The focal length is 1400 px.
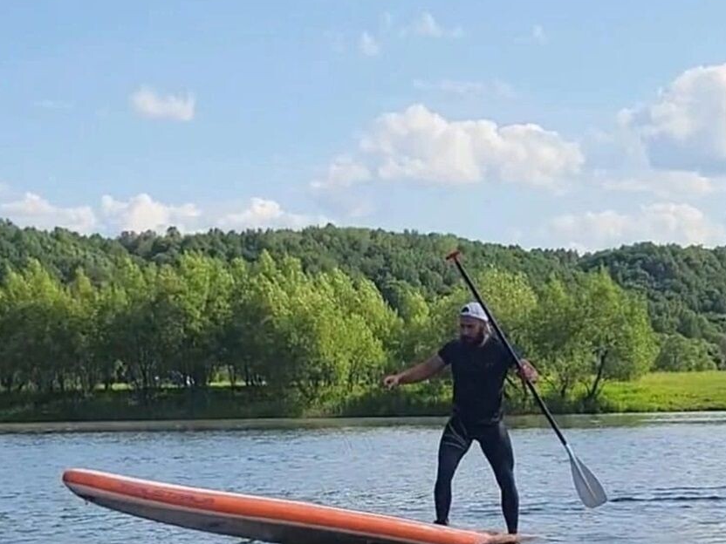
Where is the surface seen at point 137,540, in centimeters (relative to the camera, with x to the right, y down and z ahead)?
(-316, 376, 1960)

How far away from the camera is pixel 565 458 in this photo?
119 ft

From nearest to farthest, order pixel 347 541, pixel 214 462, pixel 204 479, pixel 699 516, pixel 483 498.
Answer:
pixel 347 541 → pixel 699 516 → pixel 483 498 → pixel 204 479 → pixel 214 462

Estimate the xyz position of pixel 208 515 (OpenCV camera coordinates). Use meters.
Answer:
(-1.84, 2.89, 16.60)

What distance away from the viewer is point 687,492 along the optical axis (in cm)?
2513

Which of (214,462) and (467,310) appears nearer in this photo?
(467,310)

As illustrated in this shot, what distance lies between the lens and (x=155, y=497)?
655 inches

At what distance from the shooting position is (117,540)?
19673 millimetres

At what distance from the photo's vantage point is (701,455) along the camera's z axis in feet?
122

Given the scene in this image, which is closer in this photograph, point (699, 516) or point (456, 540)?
point (456, 540)

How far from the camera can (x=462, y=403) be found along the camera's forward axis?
1763 cm

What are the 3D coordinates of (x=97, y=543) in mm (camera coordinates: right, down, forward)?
(-3681, 3766, 19391)

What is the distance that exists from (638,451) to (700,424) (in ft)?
75.2

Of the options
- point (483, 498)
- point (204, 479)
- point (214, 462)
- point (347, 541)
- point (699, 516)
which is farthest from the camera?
point (214, 462)

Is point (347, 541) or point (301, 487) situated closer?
point (347, 541)

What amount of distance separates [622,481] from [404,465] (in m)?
9.13

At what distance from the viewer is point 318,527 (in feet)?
55.3

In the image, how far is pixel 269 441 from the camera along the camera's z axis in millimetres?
55625

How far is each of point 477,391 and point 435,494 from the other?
145 centimetres

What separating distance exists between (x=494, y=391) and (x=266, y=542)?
349 centimetres

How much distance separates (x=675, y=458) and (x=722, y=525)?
17080mm

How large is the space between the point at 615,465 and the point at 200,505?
1977 centimetres

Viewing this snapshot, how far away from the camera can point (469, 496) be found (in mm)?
25216
